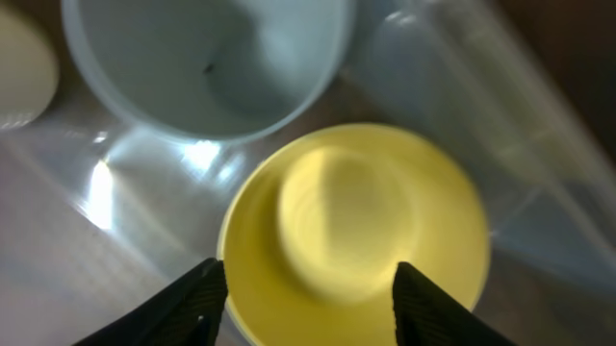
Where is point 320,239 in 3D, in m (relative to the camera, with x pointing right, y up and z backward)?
(0.009, -0.040, -0.185)

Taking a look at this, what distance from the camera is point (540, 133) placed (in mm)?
190

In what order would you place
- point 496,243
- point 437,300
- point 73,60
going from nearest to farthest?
point 437,300, point 73,60, point 496,243

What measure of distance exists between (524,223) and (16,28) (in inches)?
11.52

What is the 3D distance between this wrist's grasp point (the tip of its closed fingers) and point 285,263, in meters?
0.090

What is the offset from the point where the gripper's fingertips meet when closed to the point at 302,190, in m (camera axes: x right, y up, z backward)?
(-0.001, 0.024, -0.086)

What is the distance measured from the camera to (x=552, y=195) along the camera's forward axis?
0.642 feet

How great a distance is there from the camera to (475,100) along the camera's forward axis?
184 millimetres

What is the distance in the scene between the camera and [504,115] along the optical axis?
18.6 cm

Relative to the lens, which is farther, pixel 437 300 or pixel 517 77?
pixel 517 77

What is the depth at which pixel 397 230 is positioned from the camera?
186 millimetres

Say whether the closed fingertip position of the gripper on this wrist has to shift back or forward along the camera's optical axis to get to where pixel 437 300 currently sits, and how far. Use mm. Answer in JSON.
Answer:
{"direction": "back", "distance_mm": 26}

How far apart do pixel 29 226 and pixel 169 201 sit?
0.080m

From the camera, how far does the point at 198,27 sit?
0.544 ft

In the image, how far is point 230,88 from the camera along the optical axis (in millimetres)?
171

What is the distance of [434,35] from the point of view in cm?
17.7

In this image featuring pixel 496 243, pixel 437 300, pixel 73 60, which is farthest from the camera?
pixel 496 243

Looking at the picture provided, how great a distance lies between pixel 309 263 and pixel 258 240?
0.037 metres

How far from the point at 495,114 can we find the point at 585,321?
15.8cm

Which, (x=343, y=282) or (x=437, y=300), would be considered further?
(x=343, y=282)

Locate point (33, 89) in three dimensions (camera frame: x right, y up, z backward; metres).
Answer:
(-0.129, 0.039, -0.147)

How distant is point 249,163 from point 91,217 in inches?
3.75

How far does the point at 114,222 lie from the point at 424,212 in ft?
0.586

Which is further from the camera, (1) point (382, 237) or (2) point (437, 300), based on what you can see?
(1) point (382, 237)

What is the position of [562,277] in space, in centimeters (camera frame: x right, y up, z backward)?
(17.0, -7.0, -20.5)

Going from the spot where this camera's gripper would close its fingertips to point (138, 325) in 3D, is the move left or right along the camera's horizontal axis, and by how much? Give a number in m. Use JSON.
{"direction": "left", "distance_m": 0.030}

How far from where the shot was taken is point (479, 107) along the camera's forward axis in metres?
0.184
